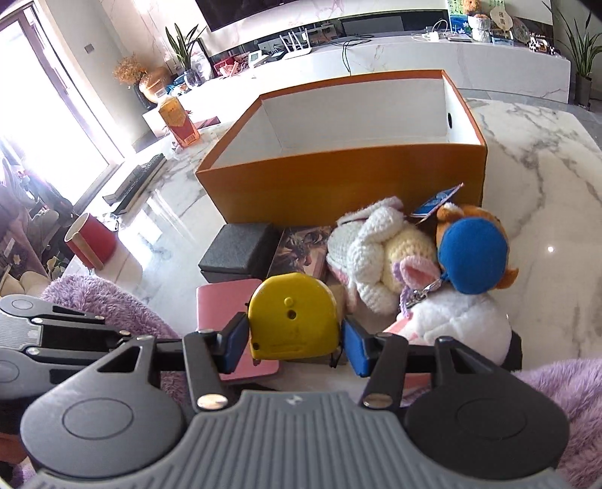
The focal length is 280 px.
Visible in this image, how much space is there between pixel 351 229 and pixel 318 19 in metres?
1.922

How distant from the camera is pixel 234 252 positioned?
30.9 centimetres

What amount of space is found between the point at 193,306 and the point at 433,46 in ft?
5.667

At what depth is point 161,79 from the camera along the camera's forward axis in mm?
1931

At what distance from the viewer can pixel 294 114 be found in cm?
41.9

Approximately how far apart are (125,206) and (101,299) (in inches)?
16.80

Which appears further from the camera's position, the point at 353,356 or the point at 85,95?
the point at 85,95

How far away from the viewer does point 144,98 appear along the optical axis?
2.117 metres

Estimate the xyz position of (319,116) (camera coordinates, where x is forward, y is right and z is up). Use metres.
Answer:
(0.411, 0.036, 0.216)

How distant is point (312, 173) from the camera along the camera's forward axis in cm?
25.8

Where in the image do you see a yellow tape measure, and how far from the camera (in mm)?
(294, 316), 130 mm

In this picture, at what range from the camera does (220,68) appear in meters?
1.796

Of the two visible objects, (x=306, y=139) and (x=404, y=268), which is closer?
(x=404, y=268)

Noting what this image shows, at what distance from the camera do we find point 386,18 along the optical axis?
1.315 metres

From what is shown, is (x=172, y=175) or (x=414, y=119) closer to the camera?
(x=414, y=119)

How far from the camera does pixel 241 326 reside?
0.115 metres

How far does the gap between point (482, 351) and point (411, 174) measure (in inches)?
6.19

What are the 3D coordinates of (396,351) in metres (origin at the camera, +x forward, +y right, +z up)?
(0.082, 0.032, -0.032)
